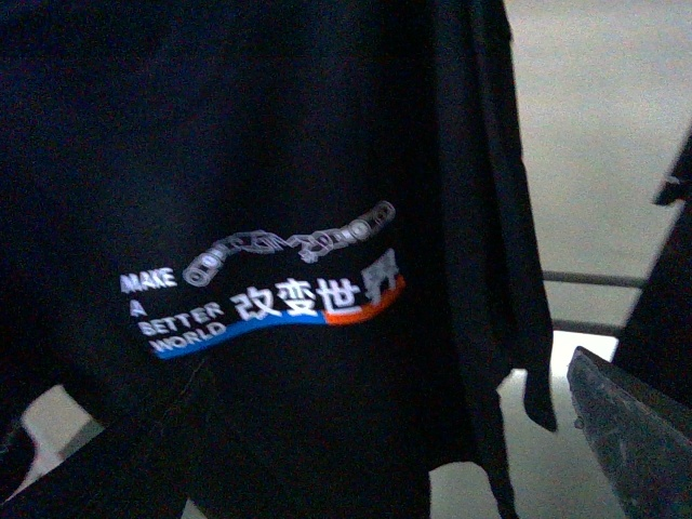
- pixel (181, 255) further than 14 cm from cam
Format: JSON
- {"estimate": true}
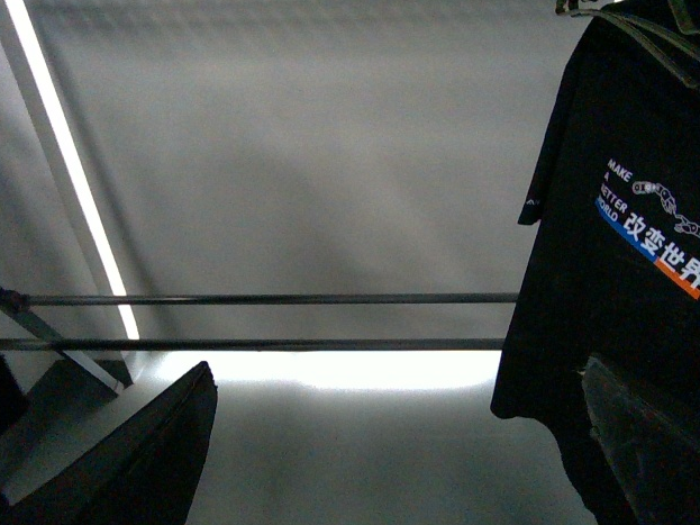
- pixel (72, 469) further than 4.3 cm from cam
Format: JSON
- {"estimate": true}
